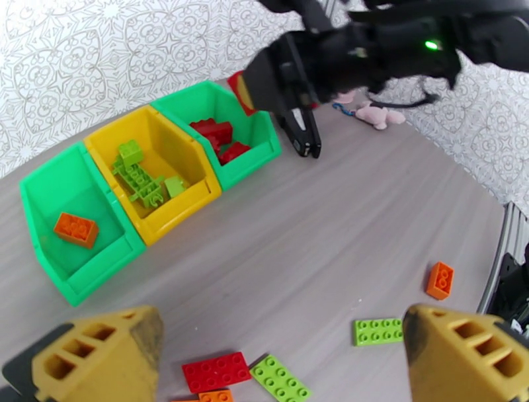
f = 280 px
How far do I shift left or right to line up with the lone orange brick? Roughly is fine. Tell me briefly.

10 inches to the left, roughly.

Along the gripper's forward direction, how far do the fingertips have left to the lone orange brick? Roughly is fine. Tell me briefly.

Roughly 7 inches.

